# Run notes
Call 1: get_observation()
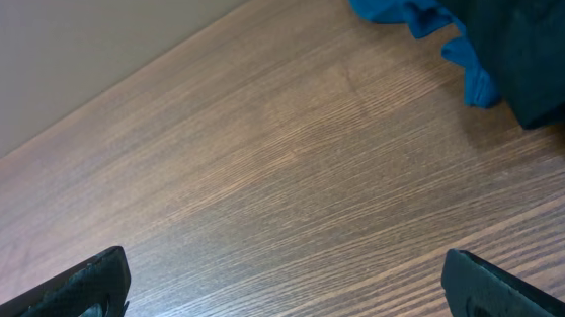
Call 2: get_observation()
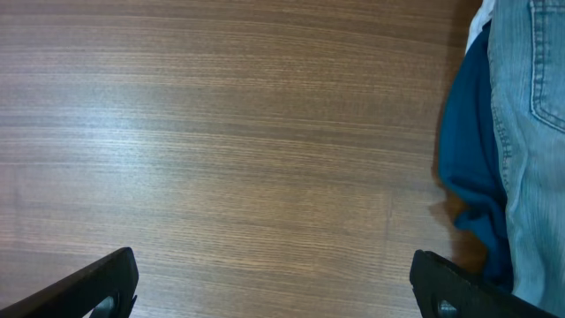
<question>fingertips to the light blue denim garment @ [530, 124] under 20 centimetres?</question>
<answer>No</answer>
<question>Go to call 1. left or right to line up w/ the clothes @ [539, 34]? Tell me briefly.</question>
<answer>From what I can see, right.</answer>
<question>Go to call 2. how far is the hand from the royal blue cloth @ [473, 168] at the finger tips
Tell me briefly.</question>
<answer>Around 28.3 centimetres to the royal blue cloth @ [473, 168].</answer>
